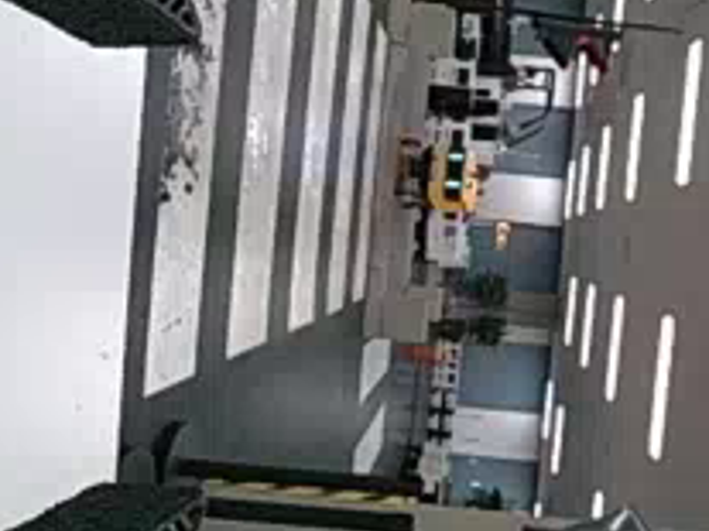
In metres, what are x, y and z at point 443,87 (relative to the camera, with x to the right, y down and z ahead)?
(1.086, -2.144, 8.878)

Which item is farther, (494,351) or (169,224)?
(494,351)

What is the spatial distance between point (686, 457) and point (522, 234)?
329.41 inches

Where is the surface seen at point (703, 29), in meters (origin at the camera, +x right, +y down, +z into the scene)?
(2.905, -1.985, 5.799)

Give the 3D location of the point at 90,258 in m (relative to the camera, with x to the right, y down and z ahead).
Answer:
(-0.188, -0.005, 0.580)

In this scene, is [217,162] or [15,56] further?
[217,162]

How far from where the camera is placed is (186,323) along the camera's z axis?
2.75 m

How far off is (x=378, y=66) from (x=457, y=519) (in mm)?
4096

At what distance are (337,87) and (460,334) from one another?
9408mm

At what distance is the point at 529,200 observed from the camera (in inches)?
513.40

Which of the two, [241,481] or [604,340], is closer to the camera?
[241,481]

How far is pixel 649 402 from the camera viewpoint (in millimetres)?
6427

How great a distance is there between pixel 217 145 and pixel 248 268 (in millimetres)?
684

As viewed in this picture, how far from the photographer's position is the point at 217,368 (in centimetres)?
311.8

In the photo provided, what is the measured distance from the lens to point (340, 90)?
479.2 cm

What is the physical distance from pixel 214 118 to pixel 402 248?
5.22 meters

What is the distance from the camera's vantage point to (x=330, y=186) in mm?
4771

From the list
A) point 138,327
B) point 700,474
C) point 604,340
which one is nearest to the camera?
point 138,327

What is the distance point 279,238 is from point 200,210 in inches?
39.83

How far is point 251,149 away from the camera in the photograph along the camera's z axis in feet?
10.64

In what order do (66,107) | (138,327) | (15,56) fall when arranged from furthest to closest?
1. (138,327)
2. (66,107)
3. (15,56)

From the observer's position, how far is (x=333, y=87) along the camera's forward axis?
4576 mm

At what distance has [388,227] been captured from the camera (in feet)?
23.37
